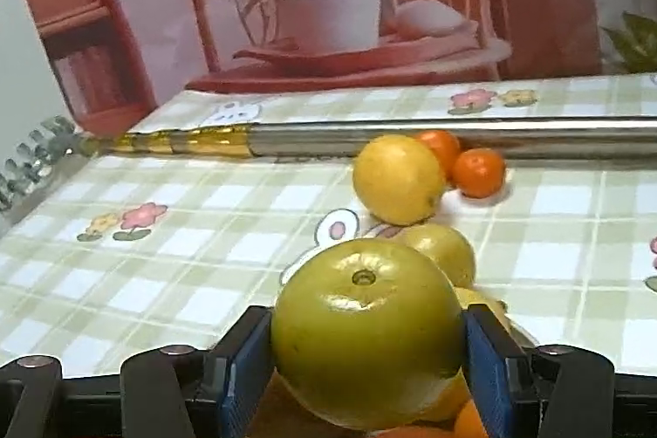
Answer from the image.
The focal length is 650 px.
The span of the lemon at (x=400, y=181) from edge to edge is 6.1 cm.
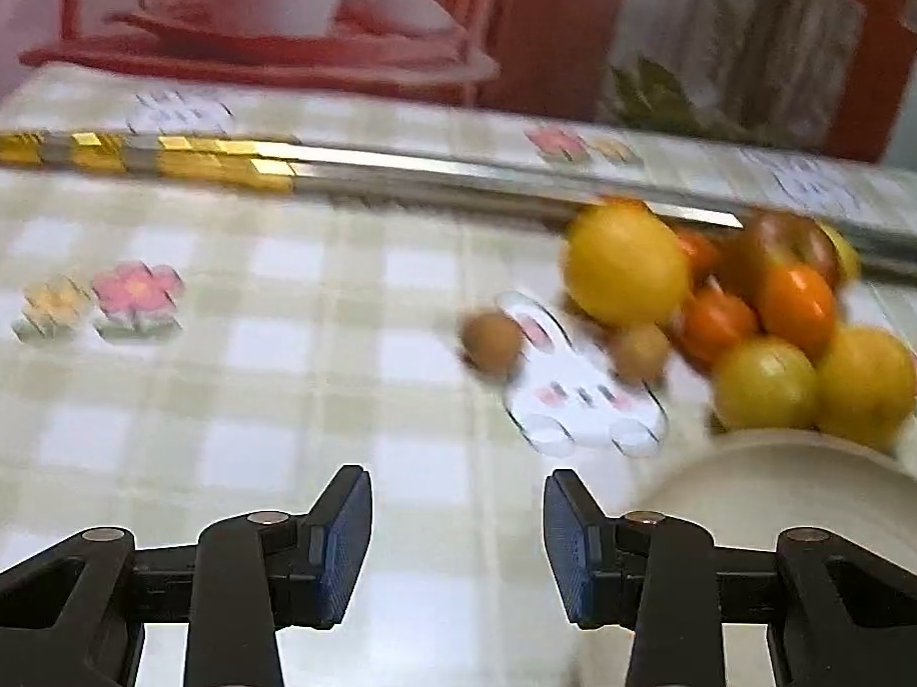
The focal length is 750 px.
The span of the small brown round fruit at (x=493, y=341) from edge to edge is 2.8 cm.
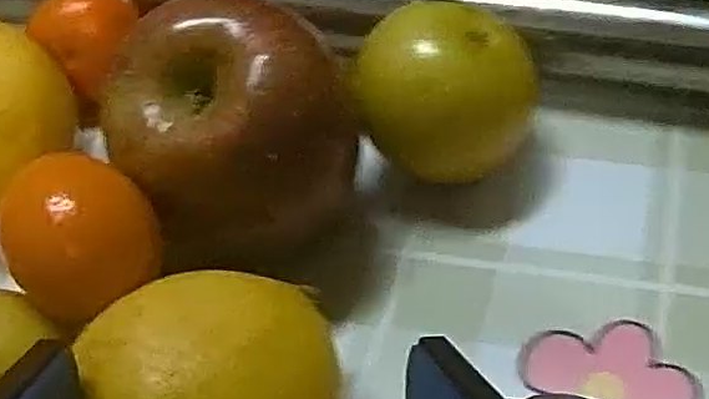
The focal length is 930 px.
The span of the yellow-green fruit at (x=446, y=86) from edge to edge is 4.7 cm.
